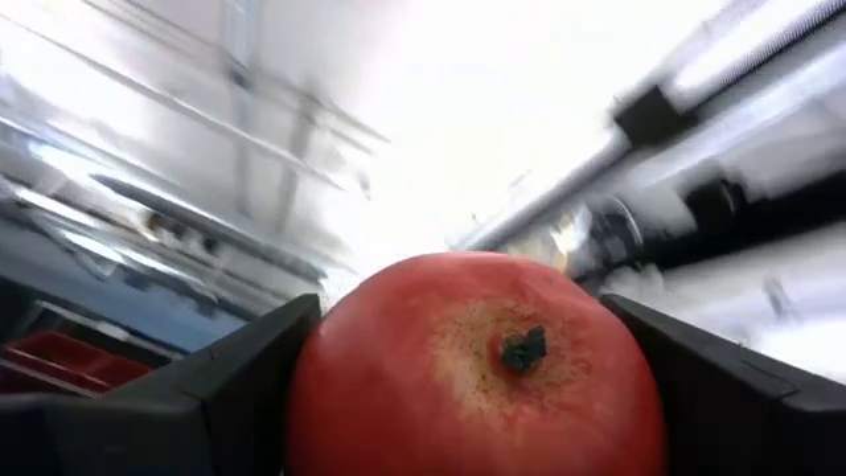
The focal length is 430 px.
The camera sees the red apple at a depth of 69 mm.
